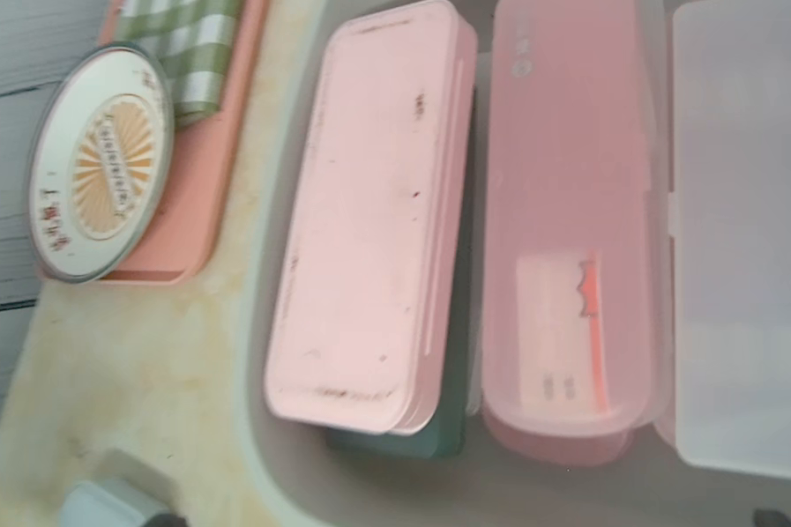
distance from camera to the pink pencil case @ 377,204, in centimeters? The camera is 27.8 centimeters from the pink pencil case @ 377,204.
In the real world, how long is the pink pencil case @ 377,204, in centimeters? Approximately 19.0 centimeters.
